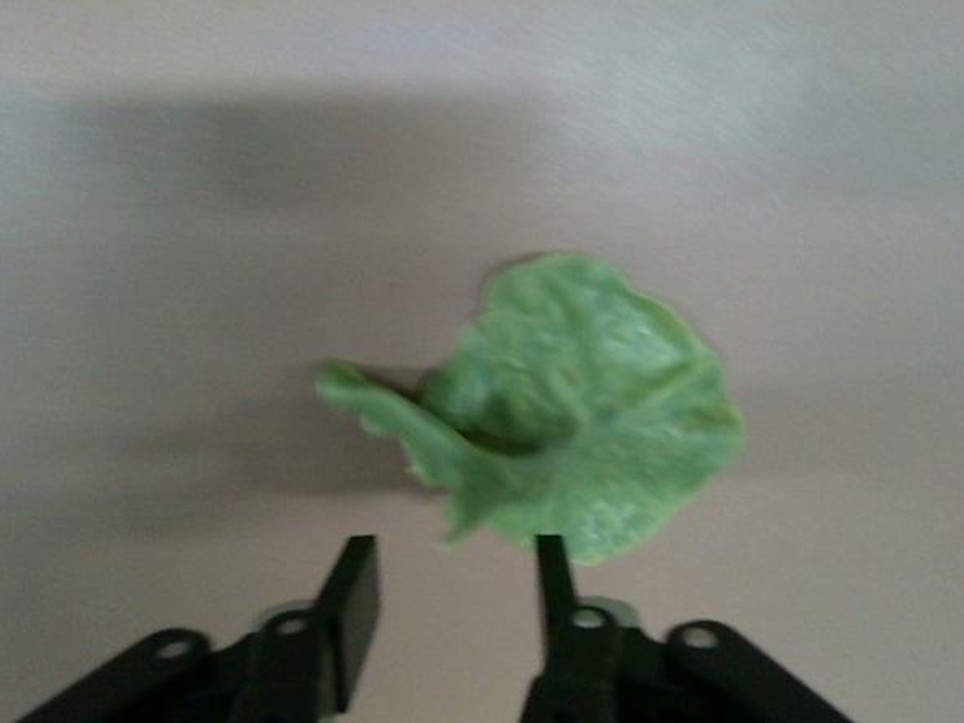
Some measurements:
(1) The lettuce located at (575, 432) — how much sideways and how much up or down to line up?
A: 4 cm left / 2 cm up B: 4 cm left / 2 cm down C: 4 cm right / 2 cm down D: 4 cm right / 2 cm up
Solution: D
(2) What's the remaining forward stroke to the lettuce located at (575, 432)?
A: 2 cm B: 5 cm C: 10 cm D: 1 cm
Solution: B
